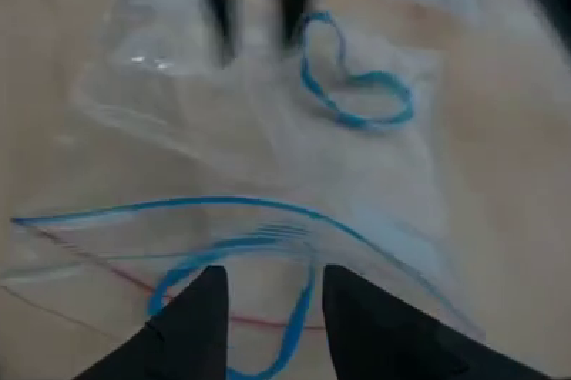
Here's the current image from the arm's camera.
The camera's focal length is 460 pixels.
Is the blue strip at x=375, y=78 within 1 inch of the gripper's line of approach?
A: Yes
B: No
B
Along the gripper's pointing direction, how far is the fingertip plane from the blue strip at x=375, y=78?
A: 3.0 inches
B: 5.6 inches
B
